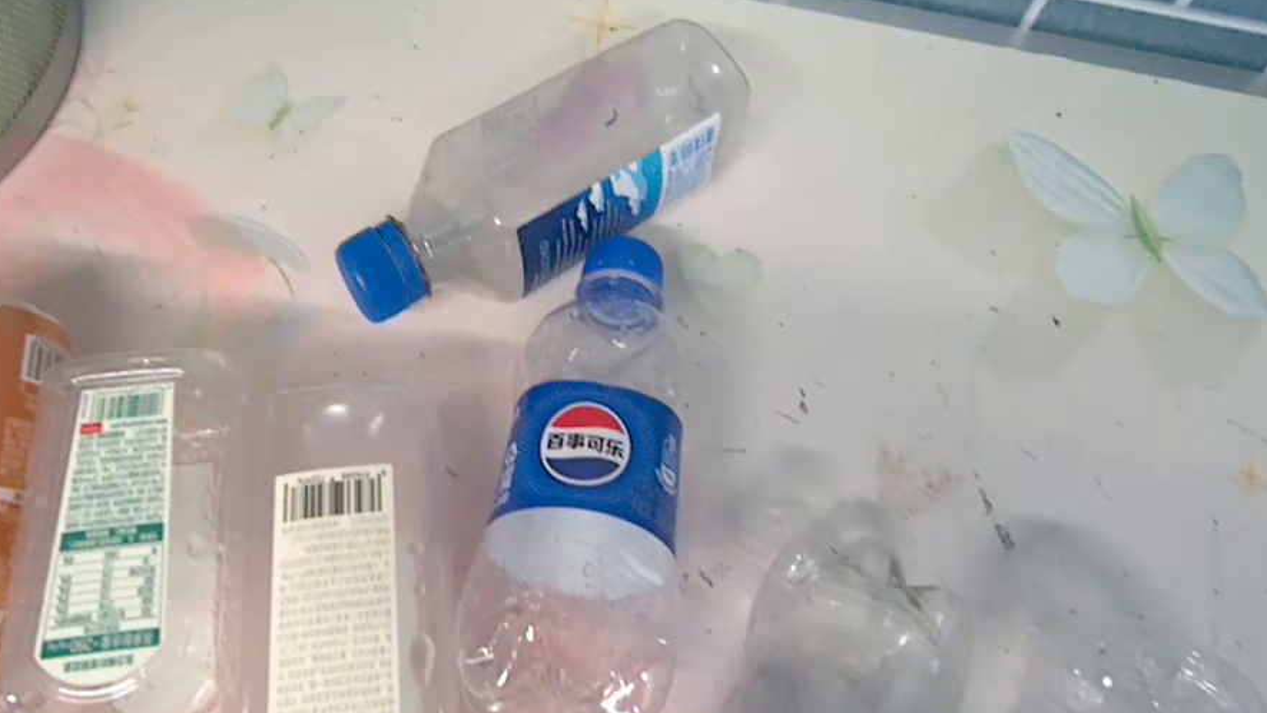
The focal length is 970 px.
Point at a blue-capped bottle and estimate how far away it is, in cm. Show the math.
Pixel: (577, 158)
Edges: (348, 286), (743, 78)
Size in the image = sqrt((743 - 348)^2 + (286 - 78)^2) = 446 px
Physical size: about 16.3 cm
Distance from the camera = focal length * physical size / size in the image = 970 * 16.3 / 446 = 35.5 cm
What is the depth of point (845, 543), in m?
0.340
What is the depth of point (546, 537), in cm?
27.4
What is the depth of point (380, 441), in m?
0.285
